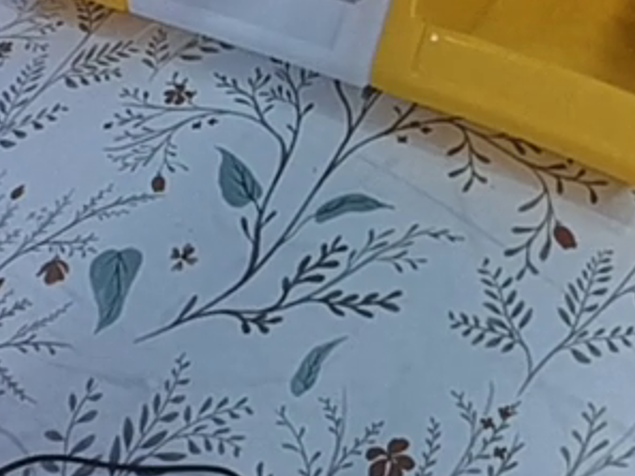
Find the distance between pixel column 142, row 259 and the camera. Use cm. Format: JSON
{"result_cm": 25.6}

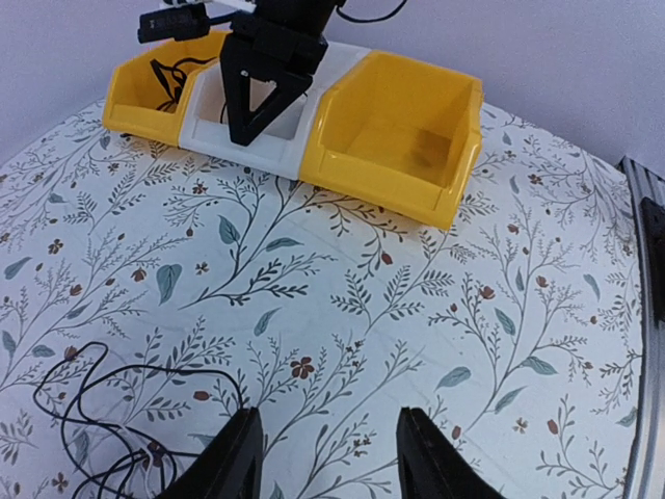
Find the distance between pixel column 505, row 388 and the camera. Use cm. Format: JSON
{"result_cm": 19.5}

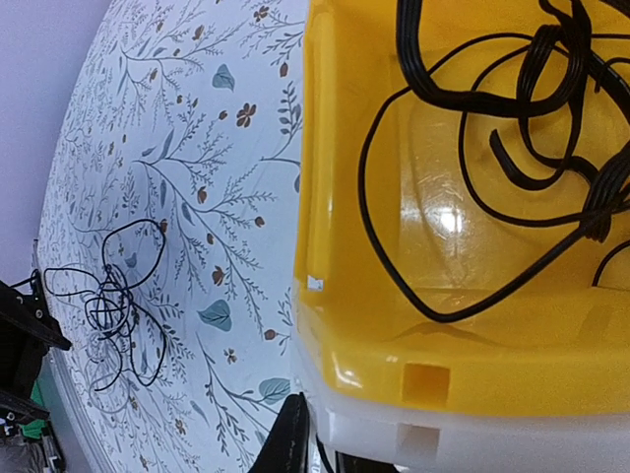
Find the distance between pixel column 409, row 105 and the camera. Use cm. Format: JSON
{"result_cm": 12.5}

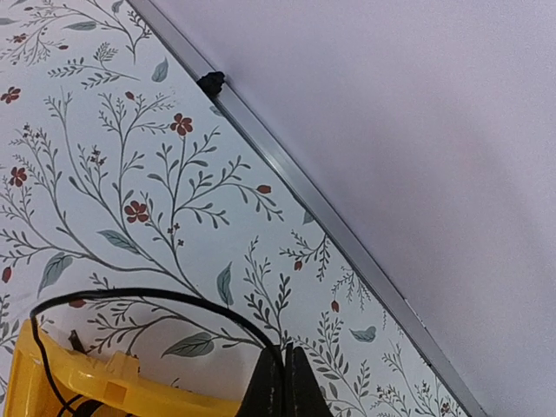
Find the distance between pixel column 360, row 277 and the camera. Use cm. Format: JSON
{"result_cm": 24.0}

